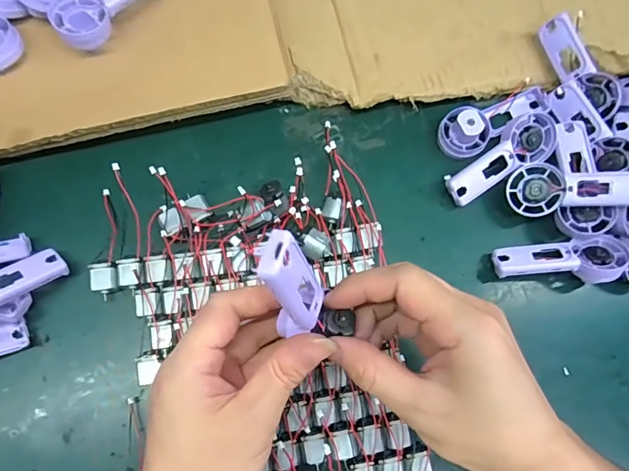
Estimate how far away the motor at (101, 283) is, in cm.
32.1
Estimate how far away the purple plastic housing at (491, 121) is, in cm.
35.8
